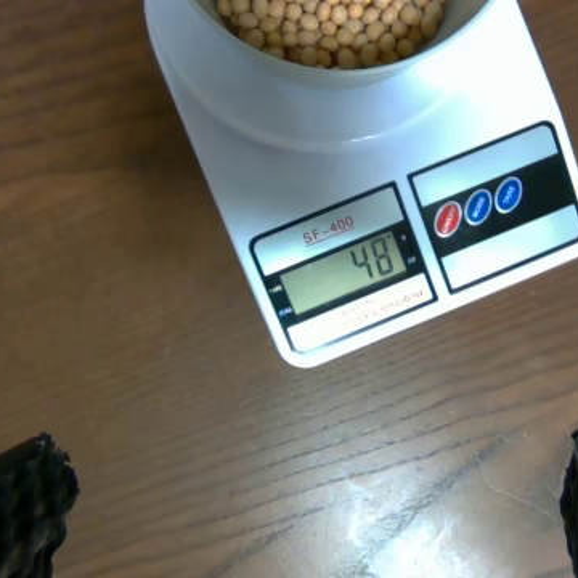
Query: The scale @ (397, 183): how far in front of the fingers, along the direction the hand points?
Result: 5.8 inches.
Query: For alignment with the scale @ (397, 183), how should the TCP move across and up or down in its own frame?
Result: Right by 1.3 inches, then up by 0.6 inches.
